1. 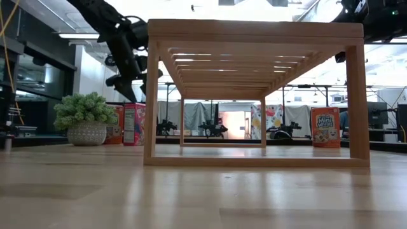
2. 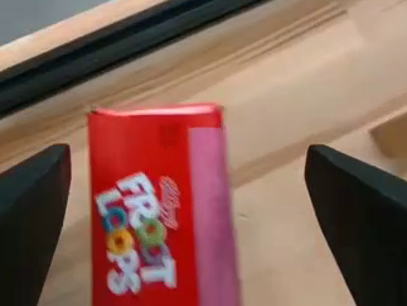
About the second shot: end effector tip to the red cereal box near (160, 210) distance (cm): 1.6
